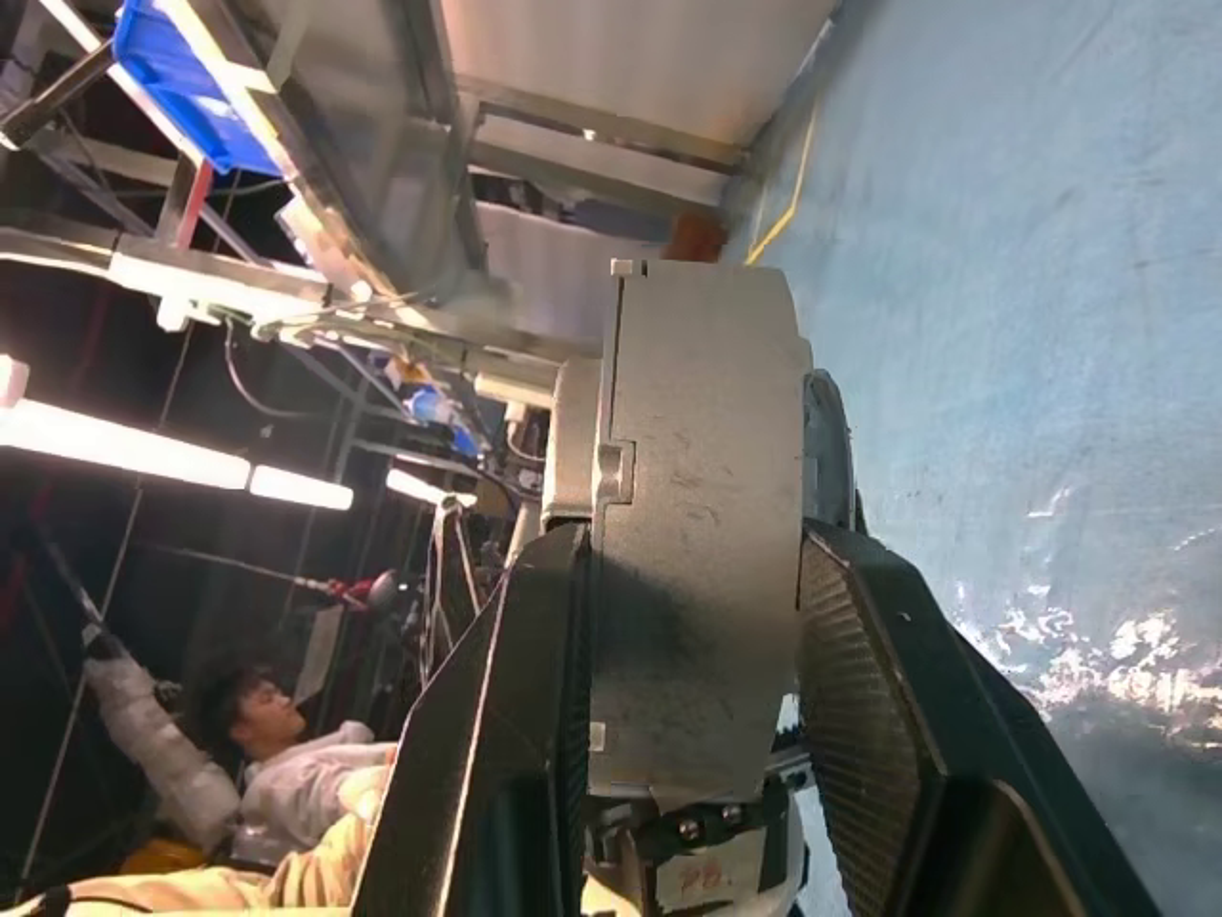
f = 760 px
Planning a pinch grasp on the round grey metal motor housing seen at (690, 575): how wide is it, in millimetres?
25 mm.
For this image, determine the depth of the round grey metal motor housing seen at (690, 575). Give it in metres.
0.091 m.
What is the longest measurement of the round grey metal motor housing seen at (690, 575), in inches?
2.9 in.
